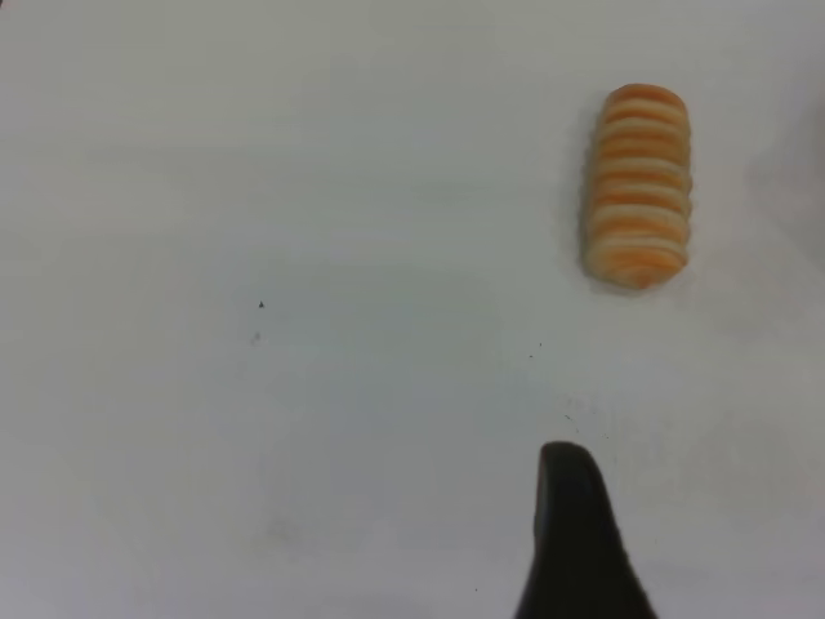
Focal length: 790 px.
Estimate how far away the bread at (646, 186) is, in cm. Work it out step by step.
True size ≈ 6.5 cm
Opposite edges: (584, 186), (691, 186)
Size in pixels = 691 − 584 = 107 px
Distance from the camera = focal length × true size ÷ size in pixels = 790 × 6.5 ÷ 107 = 48.0 cm
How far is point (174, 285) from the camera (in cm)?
47.9
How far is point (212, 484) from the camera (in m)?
0.433
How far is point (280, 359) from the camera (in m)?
0.465
